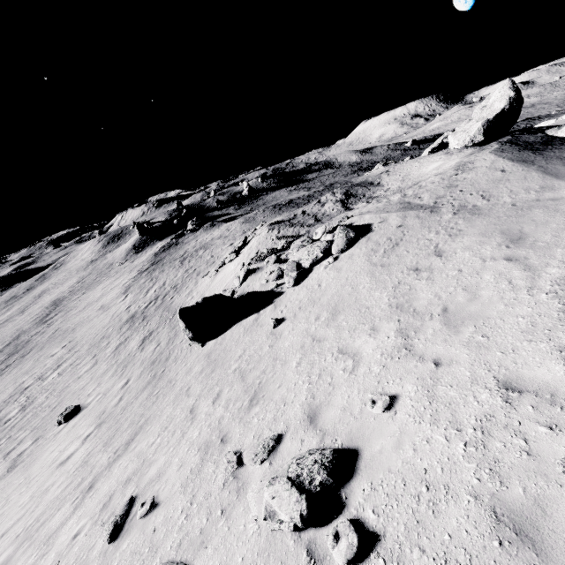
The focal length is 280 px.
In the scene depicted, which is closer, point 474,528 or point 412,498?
point 474,528

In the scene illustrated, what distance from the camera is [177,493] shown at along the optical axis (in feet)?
23.4

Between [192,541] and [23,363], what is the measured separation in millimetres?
37696

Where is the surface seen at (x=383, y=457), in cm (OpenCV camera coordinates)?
(178, 309, 498)

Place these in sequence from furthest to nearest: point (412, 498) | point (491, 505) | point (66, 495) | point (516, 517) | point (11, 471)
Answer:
point (11, 471)
point (66, 495)
point (412, 498)
point (491, 505)
point (516, 517)

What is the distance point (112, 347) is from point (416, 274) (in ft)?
81.4

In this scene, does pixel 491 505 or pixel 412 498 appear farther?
pixel 412 498

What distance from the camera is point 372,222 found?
15.0 meters

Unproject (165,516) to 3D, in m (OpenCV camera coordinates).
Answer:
(-2.76, 5.53, 6.66)

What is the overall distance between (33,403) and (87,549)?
2142 centimetres

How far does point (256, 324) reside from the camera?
1374 centimetres

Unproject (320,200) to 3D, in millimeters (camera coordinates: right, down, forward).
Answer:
(3832, -8148, 28188)

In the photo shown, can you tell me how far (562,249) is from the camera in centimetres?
731

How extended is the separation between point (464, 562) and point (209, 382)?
966 centimetres

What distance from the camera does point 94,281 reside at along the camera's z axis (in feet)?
180

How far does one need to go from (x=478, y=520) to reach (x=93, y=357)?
1126 inches

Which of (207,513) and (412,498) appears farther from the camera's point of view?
(207,513)

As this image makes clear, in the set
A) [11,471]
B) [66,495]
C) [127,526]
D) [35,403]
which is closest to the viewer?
[127,526]

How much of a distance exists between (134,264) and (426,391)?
57.1 metres

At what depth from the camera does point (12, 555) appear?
891 centimetres

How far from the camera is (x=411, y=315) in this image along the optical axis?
314 inches

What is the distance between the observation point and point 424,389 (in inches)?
224

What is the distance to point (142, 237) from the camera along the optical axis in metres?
65.8
